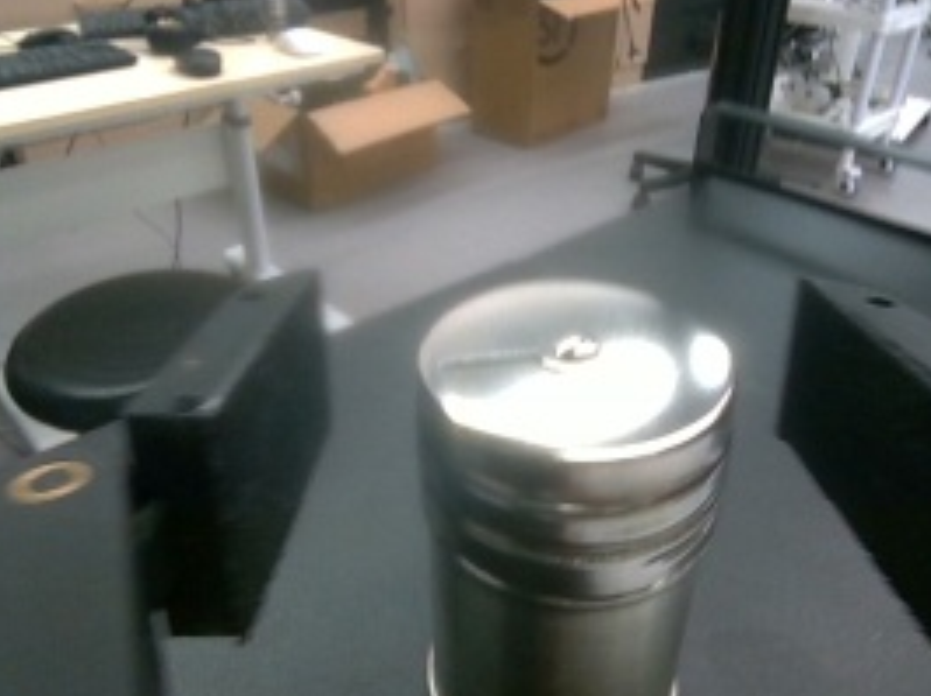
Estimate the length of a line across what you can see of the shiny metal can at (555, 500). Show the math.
Actual span ≈ 3.4 cm
Edge pixels: (428, 500), (715, 500)
Span in the image = 715 − 428 = 287 px
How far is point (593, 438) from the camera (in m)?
0.08
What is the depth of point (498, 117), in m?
2.73
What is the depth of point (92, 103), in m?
1.05
